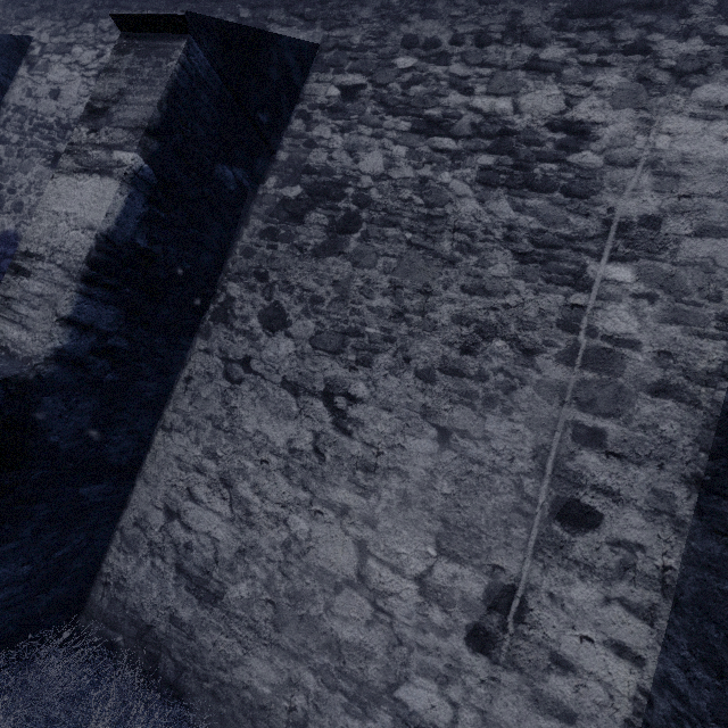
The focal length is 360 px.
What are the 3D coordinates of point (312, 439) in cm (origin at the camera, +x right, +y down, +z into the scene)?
(-39, 58, 277)

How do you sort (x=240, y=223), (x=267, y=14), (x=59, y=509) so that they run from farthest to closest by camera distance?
(x=267, y=14)
(x=240, y=223)
(x=59, y=509)

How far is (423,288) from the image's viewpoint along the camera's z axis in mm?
2773

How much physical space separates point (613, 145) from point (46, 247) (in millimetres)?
3928

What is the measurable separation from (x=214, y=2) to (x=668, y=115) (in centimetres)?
463

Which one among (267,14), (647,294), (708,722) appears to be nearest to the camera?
(708,722)

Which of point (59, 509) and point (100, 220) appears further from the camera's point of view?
point (59, 509)

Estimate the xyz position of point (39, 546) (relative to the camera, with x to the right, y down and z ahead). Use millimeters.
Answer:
(-2244, 1262, 2516)

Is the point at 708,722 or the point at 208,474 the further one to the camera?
the point at 208,474

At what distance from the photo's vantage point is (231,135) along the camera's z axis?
9.56 feet

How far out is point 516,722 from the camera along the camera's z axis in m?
2.13

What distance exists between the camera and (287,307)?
304cm

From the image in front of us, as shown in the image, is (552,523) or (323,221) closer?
(552,523)

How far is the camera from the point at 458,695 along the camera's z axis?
2225mm

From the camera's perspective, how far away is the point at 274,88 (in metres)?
3.14

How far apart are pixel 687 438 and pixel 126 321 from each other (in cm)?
373

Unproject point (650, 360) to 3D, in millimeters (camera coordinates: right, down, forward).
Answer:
(1810, -25, 2303)

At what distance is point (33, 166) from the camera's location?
14.0 feet

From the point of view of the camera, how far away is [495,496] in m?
2.38

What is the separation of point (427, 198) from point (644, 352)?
1883 millimetres

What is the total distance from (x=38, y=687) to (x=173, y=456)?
1.54 m

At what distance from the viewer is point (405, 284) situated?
2816mm

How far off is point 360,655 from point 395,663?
0.24 metres
